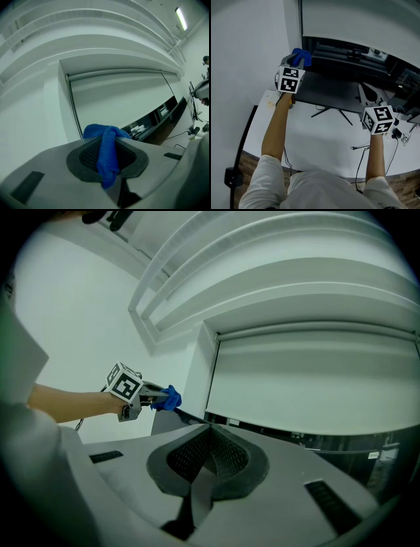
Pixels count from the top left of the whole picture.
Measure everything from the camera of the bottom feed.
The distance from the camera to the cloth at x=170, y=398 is thirty-three centimetres.
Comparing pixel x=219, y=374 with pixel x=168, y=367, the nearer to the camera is pixel x=219, y=374.
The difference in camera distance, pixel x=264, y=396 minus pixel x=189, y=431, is forty-one centimetres.
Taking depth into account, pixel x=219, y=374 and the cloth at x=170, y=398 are forty-five centimetres apart.
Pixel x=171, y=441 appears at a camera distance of seven centimetres.
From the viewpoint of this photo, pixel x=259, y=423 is forty-seven centimetres away.
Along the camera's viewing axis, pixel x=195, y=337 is sixty-seven centimetres out.
